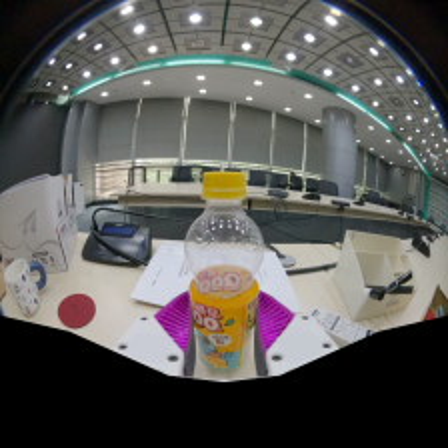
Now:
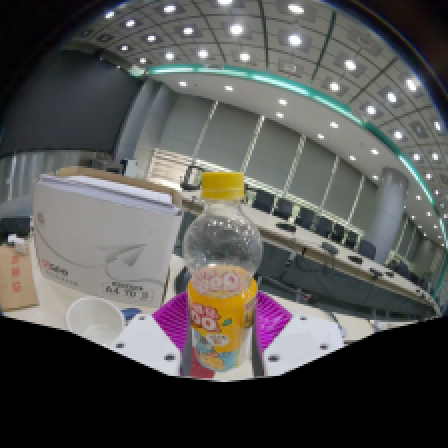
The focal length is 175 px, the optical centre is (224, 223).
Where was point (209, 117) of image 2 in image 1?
[136, 116]
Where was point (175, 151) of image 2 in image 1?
[113, 159]
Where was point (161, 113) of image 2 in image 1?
[91, 128]
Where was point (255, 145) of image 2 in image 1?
[186, 127]
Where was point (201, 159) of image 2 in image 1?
[139, 157]
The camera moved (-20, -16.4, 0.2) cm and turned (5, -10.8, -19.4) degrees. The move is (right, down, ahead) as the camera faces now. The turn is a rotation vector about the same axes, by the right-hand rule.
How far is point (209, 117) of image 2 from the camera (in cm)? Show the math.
Same point in image 1: (136, 116)
Lens distortion: too large to triangulate
Depth ≈ 435.3 cm
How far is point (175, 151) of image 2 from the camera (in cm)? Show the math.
Same point in image 1: (113, 159)
Lens distortion: too large to triangulate
Depth ≈ 464.2 cm
